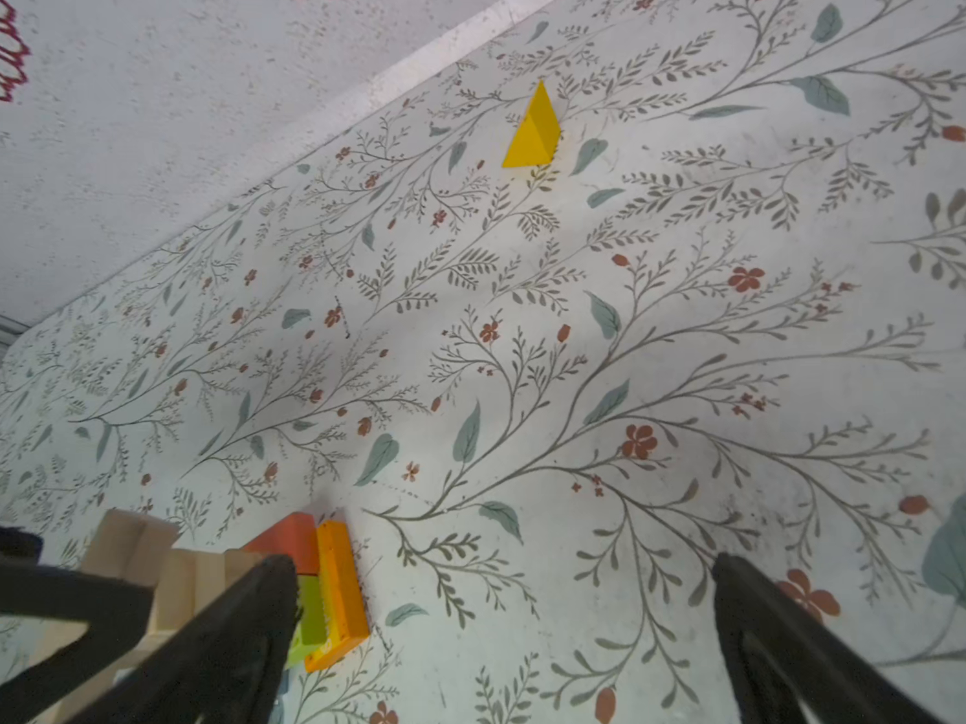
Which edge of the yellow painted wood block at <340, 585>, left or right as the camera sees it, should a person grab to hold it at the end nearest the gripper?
Right
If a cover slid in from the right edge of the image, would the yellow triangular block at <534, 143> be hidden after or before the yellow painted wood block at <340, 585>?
Before
